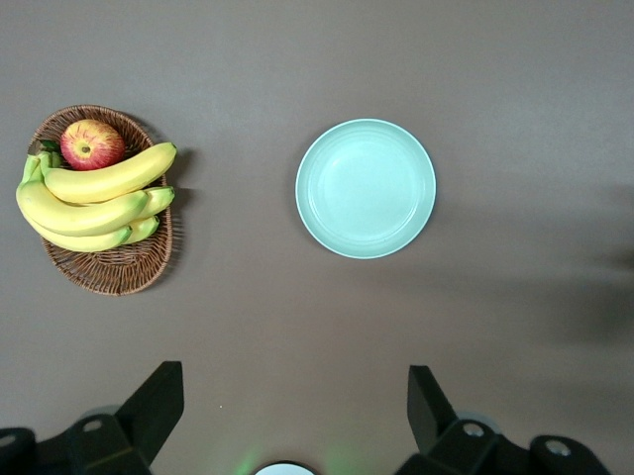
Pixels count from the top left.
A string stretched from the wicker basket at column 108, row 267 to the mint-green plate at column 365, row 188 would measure 16.6 inches.
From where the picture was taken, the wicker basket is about 23.9 inches away.
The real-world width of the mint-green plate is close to 8.0 inches.
